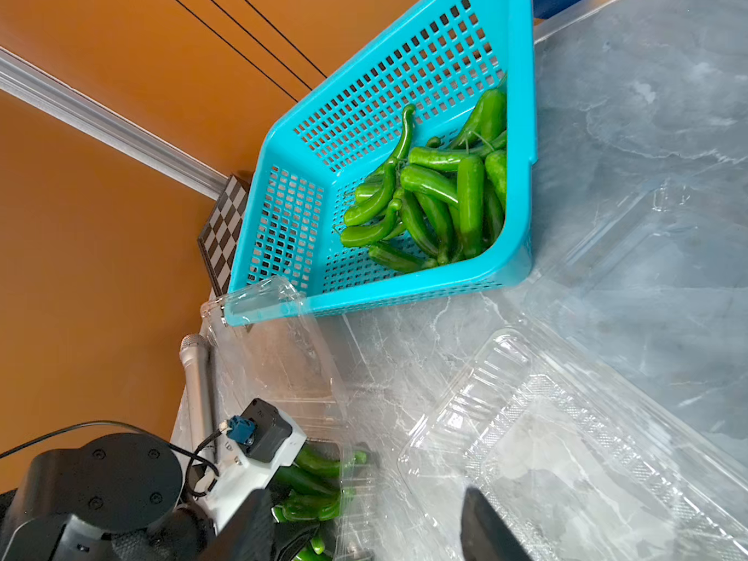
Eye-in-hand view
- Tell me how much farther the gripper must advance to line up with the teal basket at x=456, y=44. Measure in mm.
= 351
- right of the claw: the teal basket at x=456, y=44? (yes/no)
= yes
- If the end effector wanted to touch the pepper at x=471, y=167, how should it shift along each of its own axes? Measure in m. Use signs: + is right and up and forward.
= (+0.087, +0.042, +0.258)
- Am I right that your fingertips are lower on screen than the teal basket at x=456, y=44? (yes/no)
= yes
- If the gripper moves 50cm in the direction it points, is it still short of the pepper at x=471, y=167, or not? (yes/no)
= no
